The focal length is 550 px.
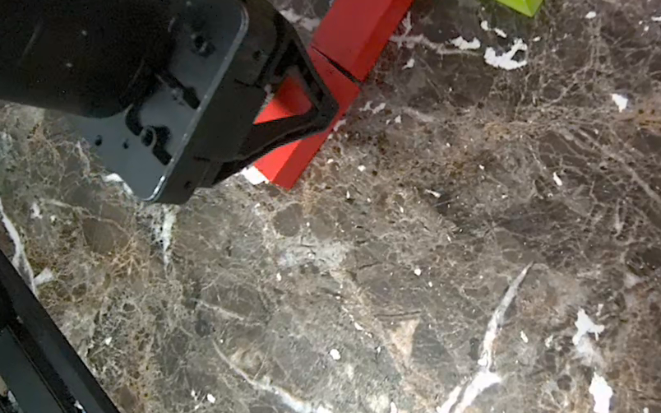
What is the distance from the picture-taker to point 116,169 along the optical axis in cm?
20.4

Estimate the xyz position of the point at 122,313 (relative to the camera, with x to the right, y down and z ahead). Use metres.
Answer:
(-0.106, 0.055, 0.345)

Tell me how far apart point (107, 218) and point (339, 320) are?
0.552 ft

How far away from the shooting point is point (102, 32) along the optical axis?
7.05 inches

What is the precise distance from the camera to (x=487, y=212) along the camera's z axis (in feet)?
0.767

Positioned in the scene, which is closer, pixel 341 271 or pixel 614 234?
pixel 614 234

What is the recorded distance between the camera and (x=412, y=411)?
236 millimetres

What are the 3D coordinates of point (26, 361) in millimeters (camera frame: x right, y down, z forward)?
(-165, 83, 380)

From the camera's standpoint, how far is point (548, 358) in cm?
20.7

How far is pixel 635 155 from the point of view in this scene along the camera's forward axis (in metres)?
0.201

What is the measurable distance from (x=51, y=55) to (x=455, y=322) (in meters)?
0.160

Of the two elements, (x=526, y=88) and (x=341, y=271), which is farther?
(x=341, y=271)

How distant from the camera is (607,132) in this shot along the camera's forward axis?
210 millimetres

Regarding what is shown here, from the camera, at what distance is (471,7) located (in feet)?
0.851

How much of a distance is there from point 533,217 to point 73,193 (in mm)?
286

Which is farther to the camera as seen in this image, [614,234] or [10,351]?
[10,351]

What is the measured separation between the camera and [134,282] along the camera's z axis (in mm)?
345

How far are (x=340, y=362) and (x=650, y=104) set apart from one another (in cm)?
17.2

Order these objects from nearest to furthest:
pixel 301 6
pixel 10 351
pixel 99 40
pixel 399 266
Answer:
1. pixel 99 40
2. pixel 399 266
3. pixel 301 6
4. pixel 10 351

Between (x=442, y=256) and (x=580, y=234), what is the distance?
0.203ft

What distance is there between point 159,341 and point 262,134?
13.5cm

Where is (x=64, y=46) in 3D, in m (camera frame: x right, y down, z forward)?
(-0.067, -0.040, 0.175)

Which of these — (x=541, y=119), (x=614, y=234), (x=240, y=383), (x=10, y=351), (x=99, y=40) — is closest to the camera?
(x=99, y=40)
